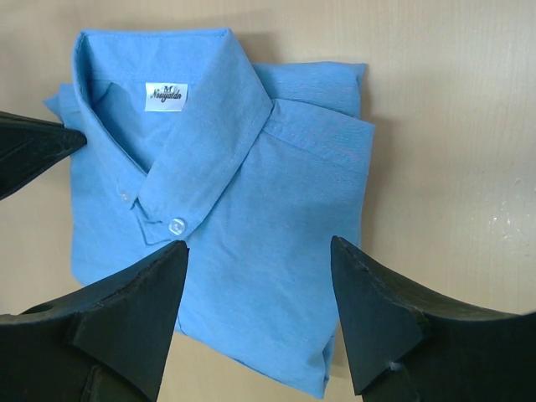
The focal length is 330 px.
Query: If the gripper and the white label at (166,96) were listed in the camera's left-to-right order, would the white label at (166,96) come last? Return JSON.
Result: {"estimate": "no"}
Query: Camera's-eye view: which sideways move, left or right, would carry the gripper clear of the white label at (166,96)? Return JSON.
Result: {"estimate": "right"}
